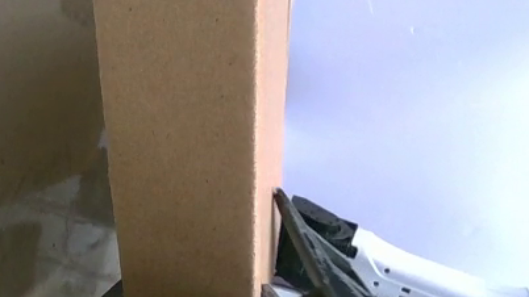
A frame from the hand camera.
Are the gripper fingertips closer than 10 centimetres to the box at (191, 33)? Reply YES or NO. YES.
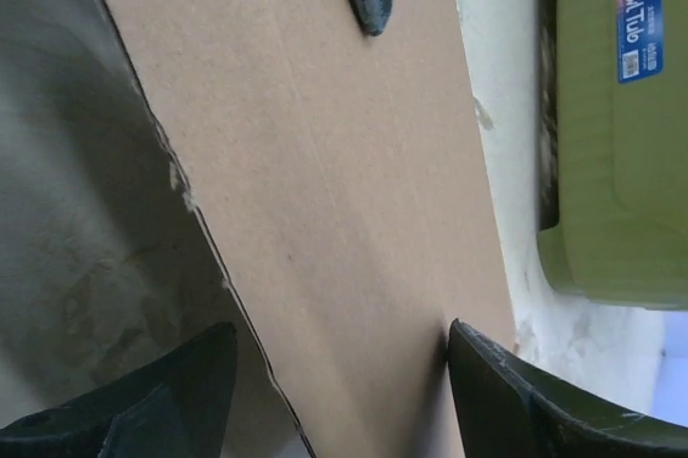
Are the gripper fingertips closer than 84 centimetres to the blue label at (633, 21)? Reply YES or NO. YES.
